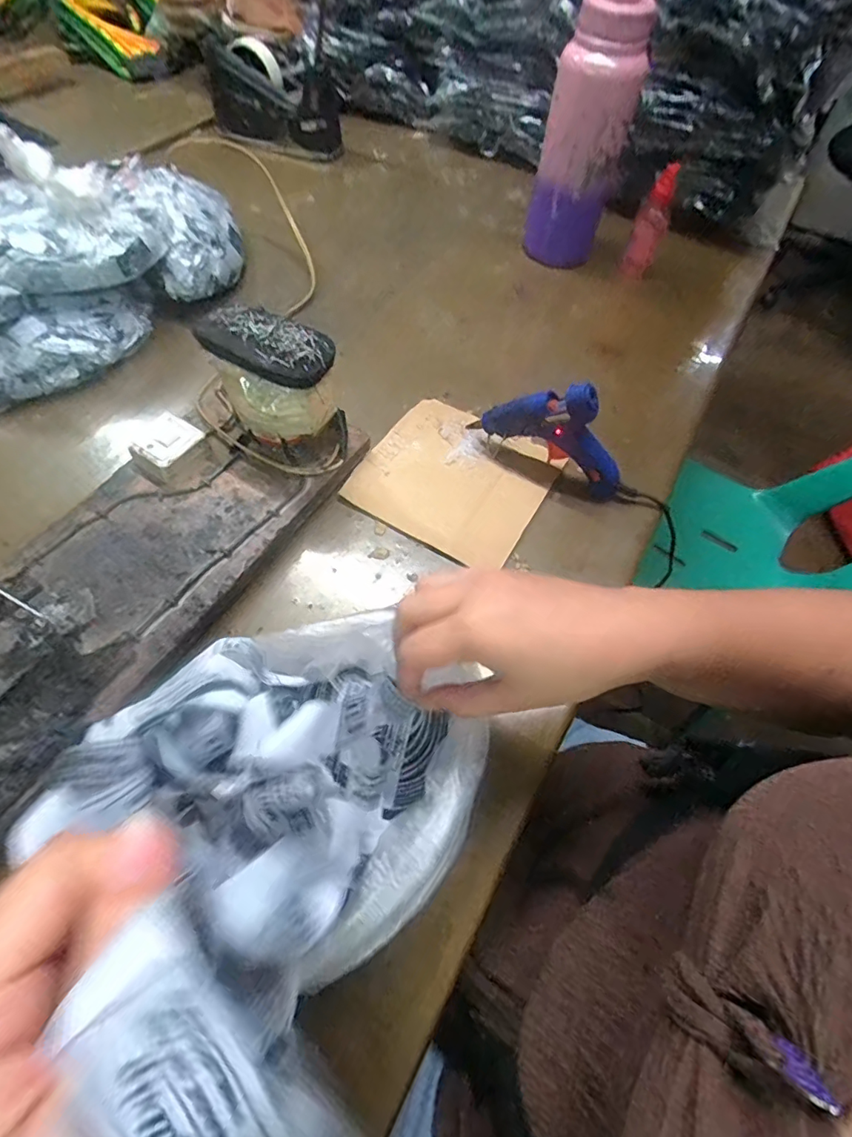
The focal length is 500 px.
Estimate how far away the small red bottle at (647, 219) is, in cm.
61.6
